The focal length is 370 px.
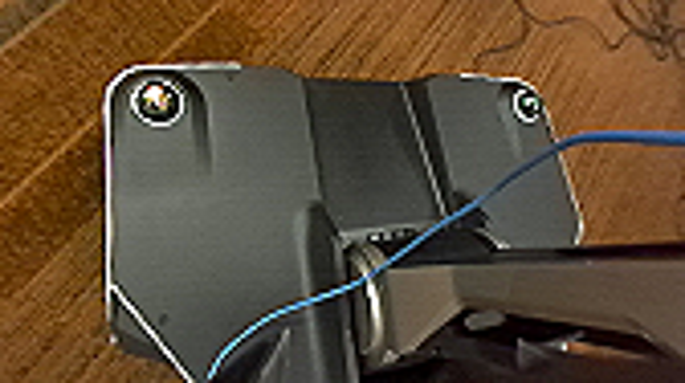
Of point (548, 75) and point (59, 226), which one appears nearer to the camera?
point (59, 226)

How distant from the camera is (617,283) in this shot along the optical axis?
0.586ft

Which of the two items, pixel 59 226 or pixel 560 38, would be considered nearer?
pixel 59 226

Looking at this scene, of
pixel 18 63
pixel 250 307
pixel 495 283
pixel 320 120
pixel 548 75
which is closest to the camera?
pixel 495 283

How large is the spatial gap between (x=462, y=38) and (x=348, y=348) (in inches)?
33.27

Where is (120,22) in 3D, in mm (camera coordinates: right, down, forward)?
(-405, -310, 676)

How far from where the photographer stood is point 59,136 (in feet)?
2.043

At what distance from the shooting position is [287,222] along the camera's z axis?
1.346ft

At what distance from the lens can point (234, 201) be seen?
401 mm

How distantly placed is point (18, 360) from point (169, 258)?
0.421m

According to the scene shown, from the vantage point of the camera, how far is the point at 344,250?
1.281 ft

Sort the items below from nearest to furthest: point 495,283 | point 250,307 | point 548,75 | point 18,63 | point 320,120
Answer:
point 495,283 < point 250,307 < point 320,120 < point 18,63 < point 548,75

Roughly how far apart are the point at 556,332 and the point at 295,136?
1.051 ft

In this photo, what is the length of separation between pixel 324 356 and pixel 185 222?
0.646ft

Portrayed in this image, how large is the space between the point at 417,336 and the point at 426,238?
0.094 m

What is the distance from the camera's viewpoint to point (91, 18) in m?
0.656

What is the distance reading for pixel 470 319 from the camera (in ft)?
0.999

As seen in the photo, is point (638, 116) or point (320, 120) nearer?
point (320, 120)

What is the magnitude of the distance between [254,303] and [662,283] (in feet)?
1.066

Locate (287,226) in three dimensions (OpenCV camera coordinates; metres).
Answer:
(-0.060, 0.038, 0.409)

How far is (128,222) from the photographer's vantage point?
36.7 cm

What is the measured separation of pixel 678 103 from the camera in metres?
1.201

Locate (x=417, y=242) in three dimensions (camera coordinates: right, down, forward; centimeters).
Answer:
(7.0, 4.7, 34.0)
